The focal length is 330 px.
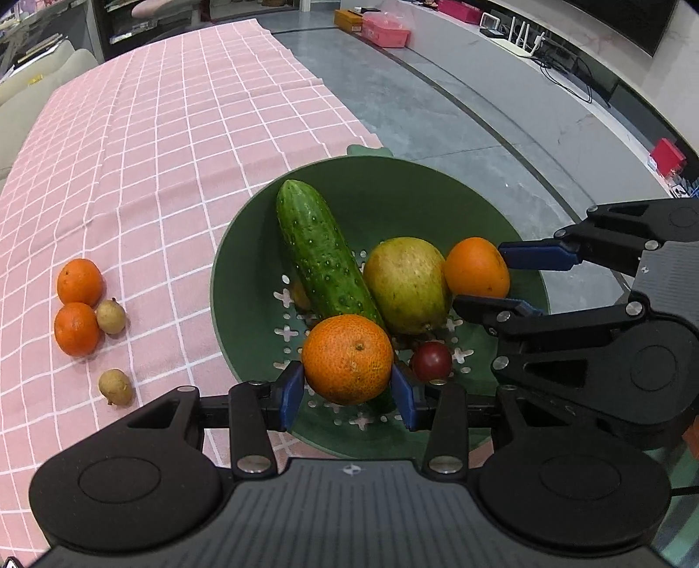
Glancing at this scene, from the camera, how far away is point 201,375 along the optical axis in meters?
0.207

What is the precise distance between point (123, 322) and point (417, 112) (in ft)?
4.131

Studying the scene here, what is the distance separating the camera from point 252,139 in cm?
33.5

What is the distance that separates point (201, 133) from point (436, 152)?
86.5 cm

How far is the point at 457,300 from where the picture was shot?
0.171 metres

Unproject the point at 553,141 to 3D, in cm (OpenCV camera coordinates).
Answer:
(85.2, -63.1, 107.0)

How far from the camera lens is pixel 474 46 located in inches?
45.57

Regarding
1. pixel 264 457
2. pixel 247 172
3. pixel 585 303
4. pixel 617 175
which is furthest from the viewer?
pixel 617 175

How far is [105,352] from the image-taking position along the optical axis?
0.202 metres

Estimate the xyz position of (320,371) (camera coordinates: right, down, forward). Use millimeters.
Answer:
(-14, 35, 139)

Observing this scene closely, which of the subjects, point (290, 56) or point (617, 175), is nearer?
point (290, 56)

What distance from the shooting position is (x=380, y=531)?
0.141 ft

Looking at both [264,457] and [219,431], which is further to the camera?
[219,431]

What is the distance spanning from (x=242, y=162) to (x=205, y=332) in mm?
192

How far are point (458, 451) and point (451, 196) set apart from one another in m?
0.191

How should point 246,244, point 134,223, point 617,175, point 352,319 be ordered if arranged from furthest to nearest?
point 617,175
point 134,223
point 246,244
point 352,319

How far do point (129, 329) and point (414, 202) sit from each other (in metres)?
0.244

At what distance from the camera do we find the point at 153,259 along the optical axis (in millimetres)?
247

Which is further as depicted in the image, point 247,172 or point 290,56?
point 290,56

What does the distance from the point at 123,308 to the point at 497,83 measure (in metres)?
1.616

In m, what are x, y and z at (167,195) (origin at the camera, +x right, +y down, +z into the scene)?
(-0.187, -0.098, 0.284)

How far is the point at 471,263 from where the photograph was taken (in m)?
0.171

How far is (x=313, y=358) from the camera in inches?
5.57
